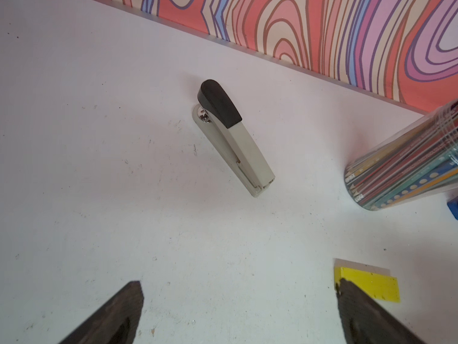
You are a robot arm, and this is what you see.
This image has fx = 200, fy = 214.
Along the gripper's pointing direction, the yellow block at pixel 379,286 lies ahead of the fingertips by 4.4 inches.
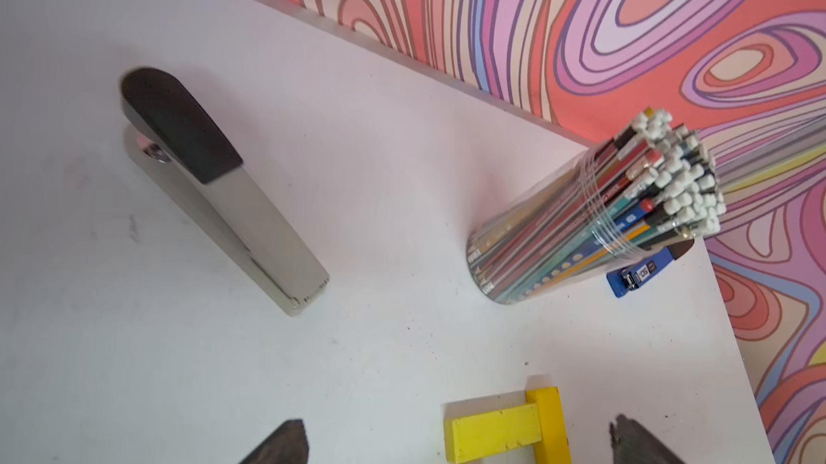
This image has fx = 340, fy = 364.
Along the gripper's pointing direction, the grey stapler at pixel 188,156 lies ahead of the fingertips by 4.7 inches.
